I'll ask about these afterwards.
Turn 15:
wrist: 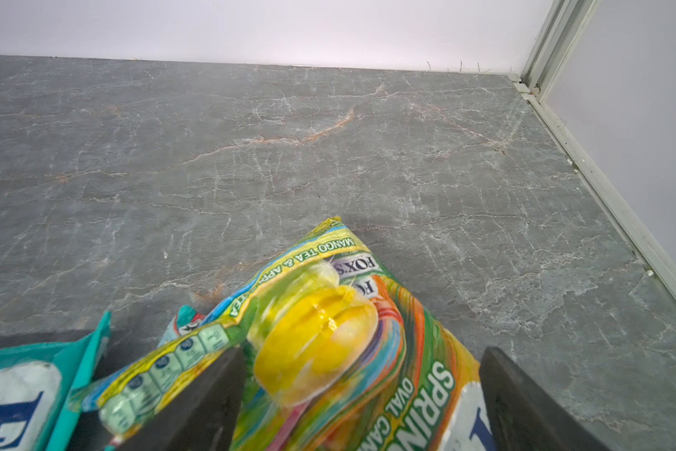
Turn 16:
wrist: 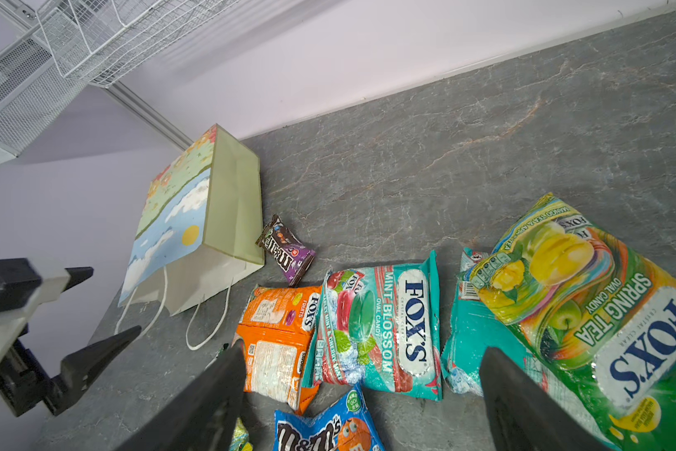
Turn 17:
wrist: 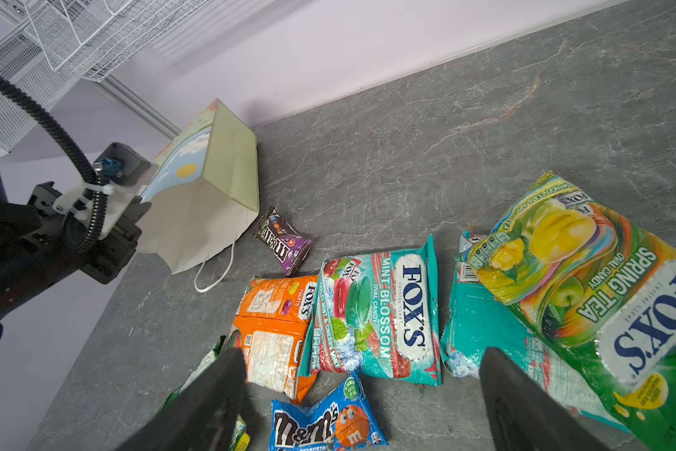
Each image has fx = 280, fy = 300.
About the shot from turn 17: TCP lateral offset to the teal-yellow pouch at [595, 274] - Right 7 inches
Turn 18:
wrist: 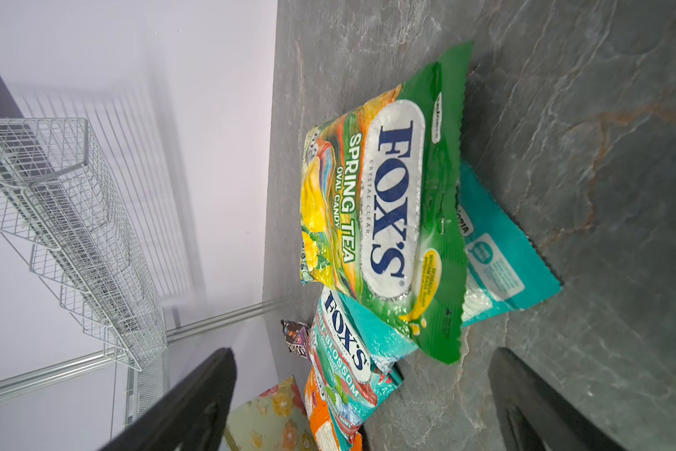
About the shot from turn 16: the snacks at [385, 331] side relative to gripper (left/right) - Right
